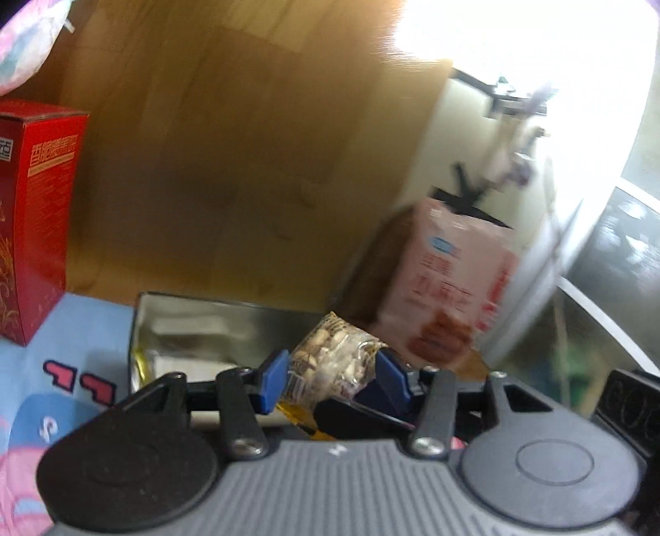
open metal tin pixel: (231, 318)
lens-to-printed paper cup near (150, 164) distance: Not in frame.
distance from camera to the surface at (267, 24): 0.212 meters.
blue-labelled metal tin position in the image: Can't see any blue-labelled metal tin.
distance camera to the surface at (331, 267): 0.415 meters.
